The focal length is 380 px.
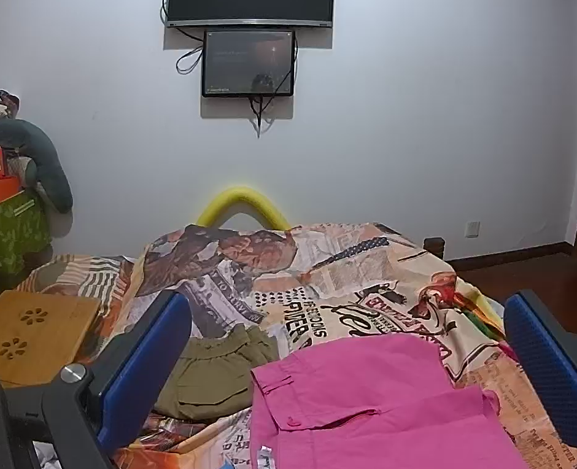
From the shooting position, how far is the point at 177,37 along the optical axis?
1449mm

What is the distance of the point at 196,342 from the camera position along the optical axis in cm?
69.2

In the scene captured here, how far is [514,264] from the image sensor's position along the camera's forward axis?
2.055 m

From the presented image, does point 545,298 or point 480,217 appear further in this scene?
point 480,217

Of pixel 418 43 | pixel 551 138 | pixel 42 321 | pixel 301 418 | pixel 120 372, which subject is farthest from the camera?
pixel 551 138

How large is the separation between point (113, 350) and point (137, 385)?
0.011 metres

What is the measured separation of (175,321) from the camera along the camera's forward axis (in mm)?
117

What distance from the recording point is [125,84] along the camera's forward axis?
149.1cm

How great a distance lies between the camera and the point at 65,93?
4.787 feet

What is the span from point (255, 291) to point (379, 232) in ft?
1.185

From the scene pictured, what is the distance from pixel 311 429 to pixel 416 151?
62.74 inches

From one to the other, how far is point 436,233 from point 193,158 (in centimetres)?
131.3

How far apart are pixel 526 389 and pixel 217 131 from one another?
1.508 metres

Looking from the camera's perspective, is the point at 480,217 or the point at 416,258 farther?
the point at 480,217

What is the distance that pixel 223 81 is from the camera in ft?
4.834

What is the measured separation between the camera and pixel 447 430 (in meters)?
0.411

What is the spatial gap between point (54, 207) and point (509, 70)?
8.072ft

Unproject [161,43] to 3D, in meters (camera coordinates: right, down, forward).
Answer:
(-0.590, -0.810, 1.450)

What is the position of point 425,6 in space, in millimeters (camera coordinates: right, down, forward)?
(640, -1100, 1496)

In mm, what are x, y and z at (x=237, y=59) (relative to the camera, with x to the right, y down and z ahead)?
(-233, -717, 1444)

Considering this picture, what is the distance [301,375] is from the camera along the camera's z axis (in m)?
0.543

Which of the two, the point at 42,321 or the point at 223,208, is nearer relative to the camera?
the point at 42,321

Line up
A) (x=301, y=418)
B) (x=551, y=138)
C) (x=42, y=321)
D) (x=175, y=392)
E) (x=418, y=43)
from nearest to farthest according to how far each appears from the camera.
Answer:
(x=301, y=418) < (x=175, y=392) < (x=42, y=321) < (x=418, y=43) < (x=551, y=138)
